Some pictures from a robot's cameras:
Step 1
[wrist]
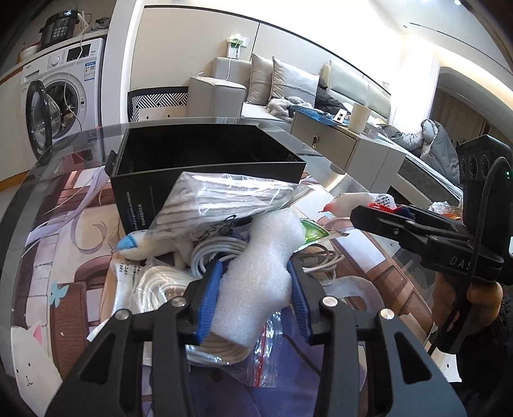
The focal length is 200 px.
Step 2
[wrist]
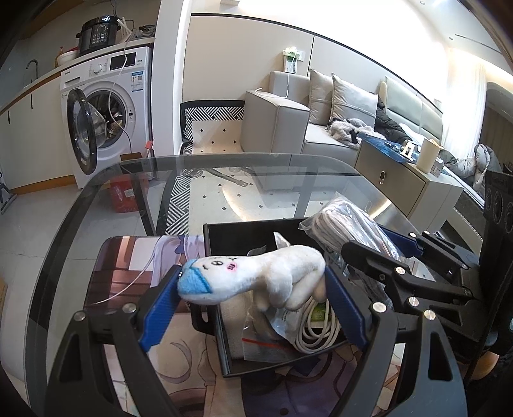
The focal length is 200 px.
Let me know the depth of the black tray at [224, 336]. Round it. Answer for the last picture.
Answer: Approximately 10 centimetres.
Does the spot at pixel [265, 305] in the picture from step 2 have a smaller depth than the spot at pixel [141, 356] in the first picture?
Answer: No.
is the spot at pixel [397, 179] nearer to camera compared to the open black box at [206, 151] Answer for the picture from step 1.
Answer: No.
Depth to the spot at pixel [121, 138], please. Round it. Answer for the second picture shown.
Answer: Approximately 86 centimetres.
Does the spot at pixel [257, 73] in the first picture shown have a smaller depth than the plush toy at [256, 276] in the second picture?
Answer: No.
